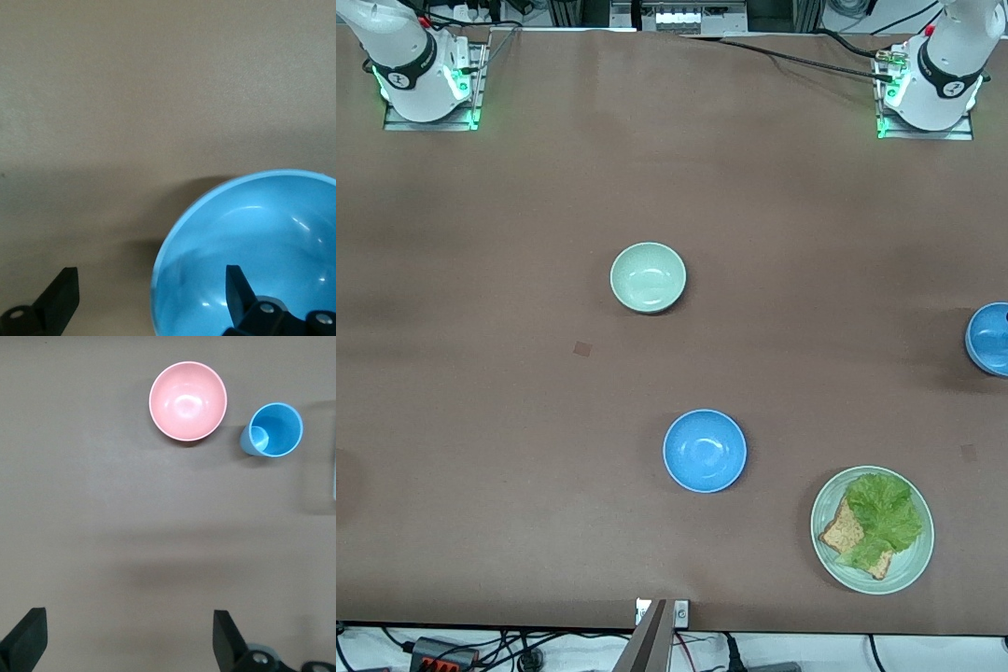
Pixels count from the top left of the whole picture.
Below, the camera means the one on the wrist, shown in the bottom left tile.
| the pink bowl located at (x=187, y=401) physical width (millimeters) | 136 |
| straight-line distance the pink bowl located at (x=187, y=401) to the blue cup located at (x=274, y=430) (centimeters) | 16.6 |
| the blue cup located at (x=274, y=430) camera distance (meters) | 0.508 |
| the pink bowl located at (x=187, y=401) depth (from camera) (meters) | 0.527 |
